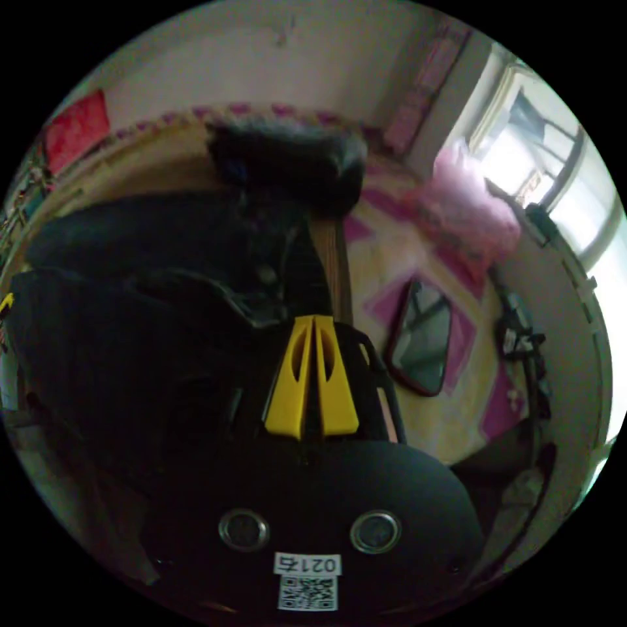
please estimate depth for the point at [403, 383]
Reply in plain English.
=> Roughly 22.3 cm.
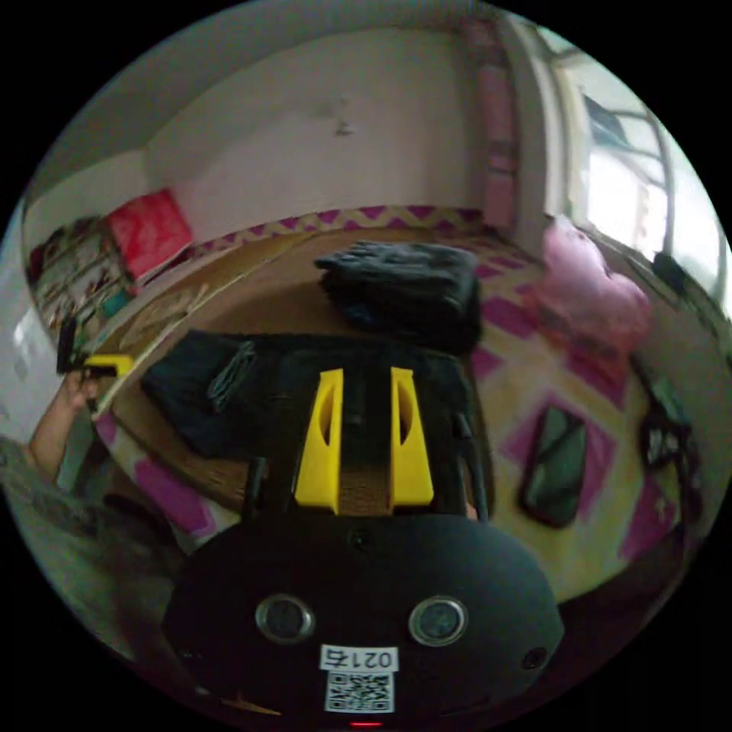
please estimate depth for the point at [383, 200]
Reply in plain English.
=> Roughly 178.1 cm.
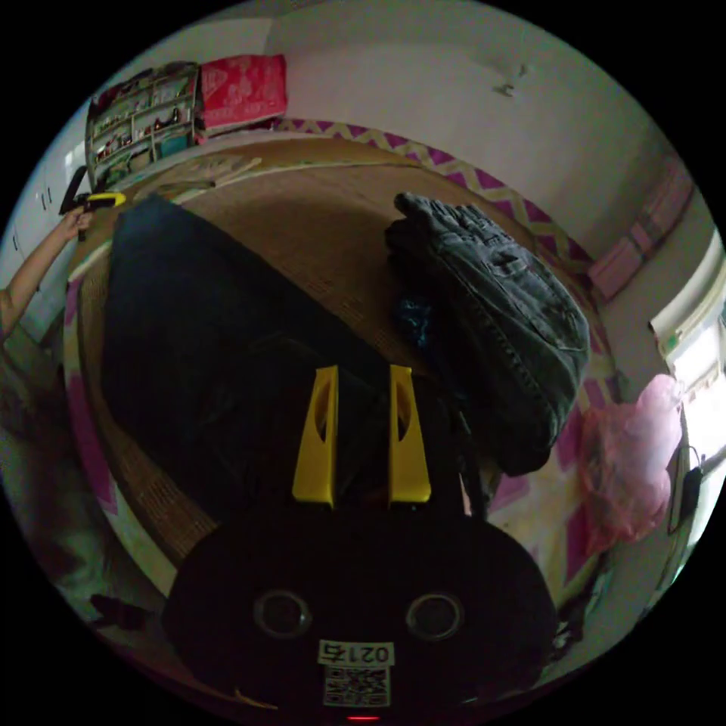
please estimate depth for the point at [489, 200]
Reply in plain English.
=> Roughly 130.0 cm.
